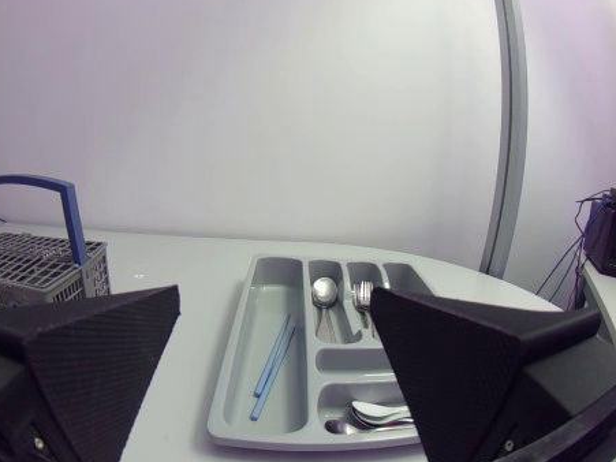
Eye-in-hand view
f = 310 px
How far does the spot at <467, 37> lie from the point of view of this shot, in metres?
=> 0.723 m
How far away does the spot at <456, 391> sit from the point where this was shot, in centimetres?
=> 5.8 cm
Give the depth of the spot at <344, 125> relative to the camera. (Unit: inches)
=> 30.0 in
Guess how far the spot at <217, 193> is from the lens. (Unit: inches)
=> 30.3 in
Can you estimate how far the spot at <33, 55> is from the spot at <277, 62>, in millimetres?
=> 792 mm
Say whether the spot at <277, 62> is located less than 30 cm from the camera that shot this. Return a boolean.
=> False
